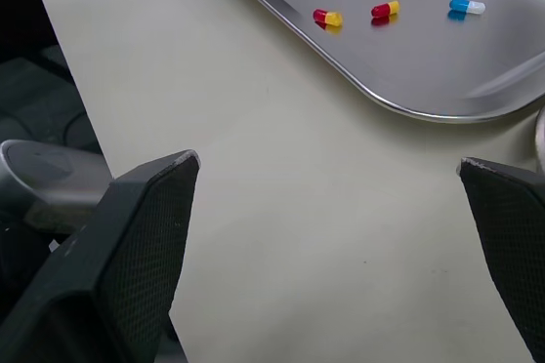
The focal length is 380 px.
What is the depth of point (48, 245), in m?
0.299
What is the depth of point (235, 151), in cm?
18.4
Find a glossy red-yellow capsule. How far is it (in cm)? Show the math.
Location: (389, 9)
Edge pixels: (371, 14), (398, 5)
Apparent size = √((398 - 371)² + (14 - 5)²) = 28 px
Actual size ≈ 1.8 cm
Depth = focal length · actual size / apparent size = 380 · 1.8 / 28 = 24.4 cm
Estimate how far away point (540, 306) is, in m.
0.070
